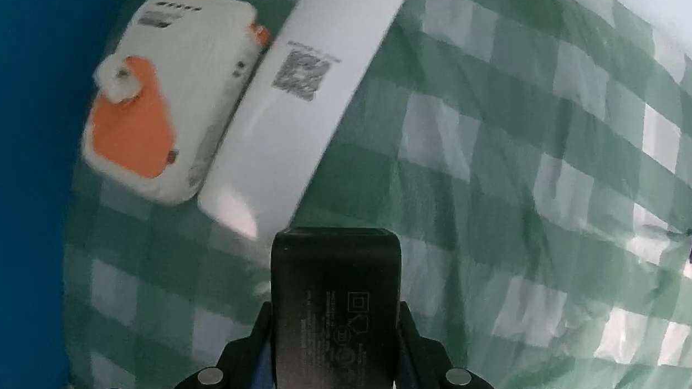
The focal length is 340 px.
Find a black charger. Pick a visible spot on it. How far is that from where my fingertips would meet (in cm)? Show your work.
Where the fingertips would meet: pixel (338, 322), depth: about 12.9 cm
Black charger: pixel (336, 328), depth: about 9.9 cm
Forward = object depth - fingertip depth = 9.9 - 12.9 = -3.0 cm
Right of the fingertips: about -0.1 cm
Down from the fingertips: about -0.7 cm
Straight-line distance = sqrt(forward^2 + right^2 + down^2) = sqrt((-3.0)^2 + (-0.1)^2 + (-0.7)^2) = 3.1 cm
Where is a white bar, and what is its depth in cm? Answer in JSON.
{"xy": [326, 56], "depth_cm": 11.9}
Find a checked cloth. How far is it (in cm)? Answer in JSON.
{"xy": [514, 157], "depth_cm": 13.4}
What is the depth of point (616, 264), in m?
0.132
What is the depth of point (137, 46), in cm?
11.4
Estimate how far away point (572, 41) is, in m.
0.124
